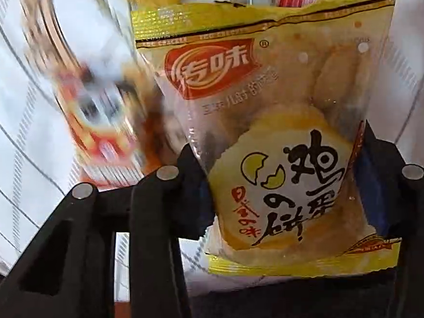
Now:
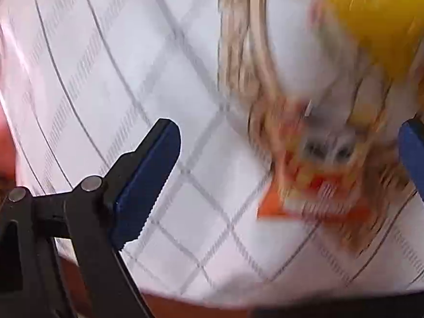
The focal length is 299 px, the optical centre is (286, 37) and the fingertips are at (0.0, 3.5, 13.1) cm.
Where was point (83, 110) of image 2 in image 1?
out of view
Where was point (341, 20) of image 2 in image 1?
out of view
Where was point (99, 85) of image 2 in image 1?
out of view
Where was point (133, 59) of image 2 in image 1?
out of view
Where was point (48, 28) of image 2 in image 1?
out of view
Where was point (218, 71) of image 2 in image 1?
[24, 49]
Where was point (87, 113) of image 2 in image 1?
out of view
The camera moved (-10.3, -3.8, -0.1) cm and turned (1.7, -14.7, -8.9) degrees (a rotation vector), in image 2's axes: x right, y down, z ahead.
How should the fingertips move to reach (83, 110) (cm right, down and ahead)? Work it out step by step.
In image 1: out of view, so can't triangulate
Depth ≈ 20.9 cm
Right of the camera ≈ -17.5 cm
Down from the camera ≈ 6.3 cm
Offset = (right, down, depth) - fingertips = (-17.5, 6.3, 20.9) - (0.0, 3.5, 13.1) = (-17.5, 2.8, 7.8) cm
Between the fingers? no
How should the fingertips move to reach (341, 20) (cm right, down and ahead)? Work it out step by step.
In image 1: out of view, so can't triangulate
Depth ≈ 20.6 cm
Right of the camera = (x - centre x) × depth / focal length = (341 - 286) × 20.6 / 299 = 3.8 cm
Down from the camera = (y - centre y) × depth / focal length = (20 - 37) × 20.6 / 299 = -1.2 cm
Offset = (right, down, depth) - fingertips = (3.8, -1.2, 20.6) - (0.0, 3.5, 13.1) = (3.8, -4.7, 7.5) cm
Between the fingers? no
